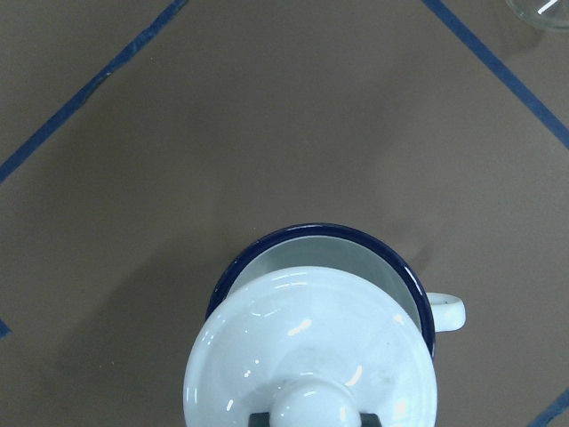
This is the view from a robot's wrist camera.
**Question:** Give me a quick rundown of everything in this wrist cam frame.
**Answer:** A shiny white round piece with a knob-like centre fills the bottom of the frame, partly covering a white mug with a dark blue rim and a handle on the right. They're over a grey-brown surface marked with blue diagonal lines. Part of a clear round item shows in the top right corner.

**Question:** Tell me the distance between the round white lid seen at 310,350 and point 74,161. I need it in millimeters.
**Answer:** 243 millimetres

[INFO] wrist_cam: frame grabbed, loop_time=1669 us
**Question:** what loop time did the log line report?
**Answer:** The log reported a loop time of 1669 us.

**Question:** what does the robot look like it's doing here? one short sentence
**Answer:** It seems to be putting a lid on a mug or taking it off.

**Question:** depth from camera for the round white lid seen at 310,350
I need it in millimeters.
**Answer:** 156 millimetres

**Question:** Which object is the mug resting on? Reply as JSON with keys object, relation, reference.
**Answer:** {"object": "mug", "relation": "on", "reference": "grey-brown surface with blue lines"}

